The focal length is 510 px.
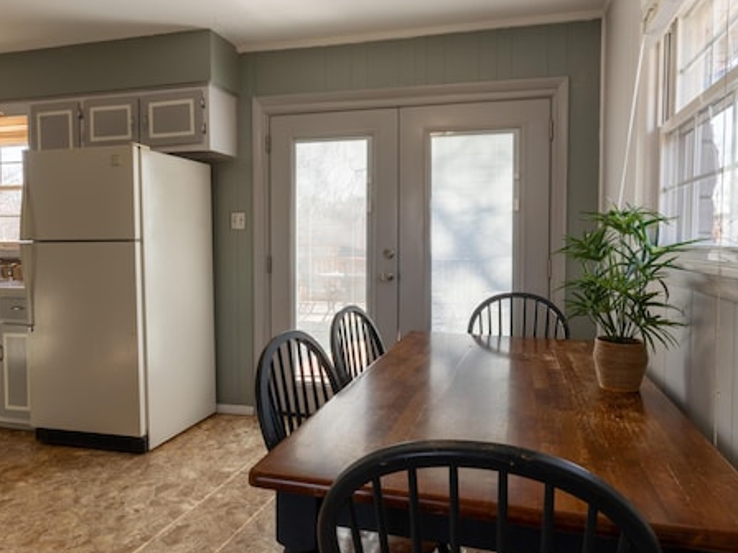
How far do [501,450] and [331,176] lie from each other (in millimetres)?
2667

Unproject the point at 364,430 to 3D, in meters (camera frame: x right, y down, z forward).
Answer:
(-0.01, 0.35, 1.16)

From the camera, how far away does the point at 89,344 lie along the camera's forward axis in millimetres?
2847

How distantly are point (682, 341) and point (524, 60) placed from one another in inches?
76.6

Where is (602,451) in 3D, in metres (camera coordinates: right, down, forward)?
(0.48, 0.36, 1.03)

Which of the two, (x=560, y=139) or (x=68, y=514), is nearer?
(x=68, y=514)

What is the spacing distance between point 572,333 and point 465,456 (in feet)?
7.66

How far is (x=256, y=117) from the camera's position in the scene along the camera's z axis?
324cm

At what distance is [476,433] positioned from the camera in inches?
44.7

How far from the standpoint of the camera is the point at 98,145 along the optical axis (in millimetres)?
3194

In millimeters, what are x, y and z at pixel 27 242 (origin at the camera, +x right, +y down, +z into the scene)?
(-1887, -193, 2879)

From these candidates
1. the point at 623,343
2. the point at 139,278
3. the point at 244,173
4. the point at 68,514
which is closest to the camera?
the point at 623,343

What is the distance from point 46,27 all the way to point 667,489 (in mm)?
3637

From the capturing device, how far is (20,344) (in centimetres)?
309

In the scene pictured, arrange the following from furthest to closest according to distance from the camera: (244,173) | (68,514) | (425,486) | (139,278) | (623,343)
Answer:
1. (244,173)
2. (139,278)
3. (68,514)
4. (623,343)
5. (425,486)

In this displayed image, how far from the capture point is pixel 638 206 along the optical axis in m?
1.94

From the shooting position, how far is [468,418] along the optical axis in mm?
1225

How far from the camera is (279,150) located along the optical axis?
324cm

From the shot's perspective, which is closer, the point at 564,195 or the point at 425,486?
the point at 425,486

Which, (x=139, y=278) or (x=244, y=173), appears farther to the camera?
(x=244, y=173)

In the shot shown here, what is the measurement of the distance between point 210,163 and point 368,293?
4.47 feet

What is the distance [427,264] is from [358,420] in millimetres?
1878

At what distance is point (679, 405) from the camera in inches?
57.0
